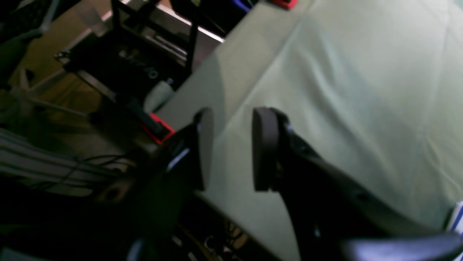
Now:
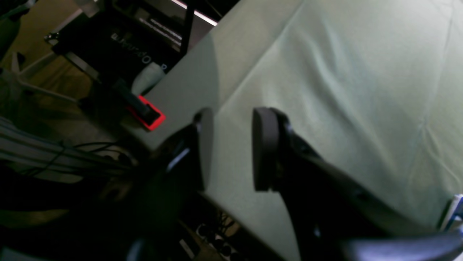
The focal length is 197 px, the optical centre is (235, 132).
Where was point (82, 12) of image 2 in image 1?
[92, 31]
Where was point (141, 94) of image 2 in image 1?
[152, 112]
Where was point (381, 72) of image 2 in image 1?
[379, 84]
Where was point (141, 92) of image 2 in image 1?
[152, 110]
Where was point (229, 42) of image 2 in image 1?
[233, 61]
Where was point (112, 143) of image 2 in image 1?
[121, 155]
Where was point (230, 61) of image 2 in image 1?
[235, 78]
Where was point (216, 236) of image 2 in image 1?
[224, 248]
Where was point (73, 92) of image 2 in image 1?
[83, 106]
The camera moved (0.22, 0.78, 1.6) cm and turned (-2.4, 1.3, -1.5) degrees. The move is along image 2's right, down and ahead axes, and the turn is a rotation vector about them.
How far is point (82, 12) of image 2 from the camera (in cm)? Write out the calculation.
Same point in image 1: (92, 31)
Lens distortion: small
Without the rotation = (92, 31) rotated by (2.4, -1.3, 1.5) degrees = (85, 15)
Disparity in x = 85 - 82 = 3 px, too small to triangulate
Depth by eye ≈ 99.6 cm
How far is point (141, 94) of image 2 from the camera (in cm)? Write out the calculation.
Same point in image 1: (152, 112)
Lens distortion: small
Without the rotation = (152, 112) rotated by (2.4, -1.3, 1.5) degrees = (147, 101)
Disparity in y = 101 - 94 = 7 px, too small to triangulate
Depth by eye ≈ 30.3 cm
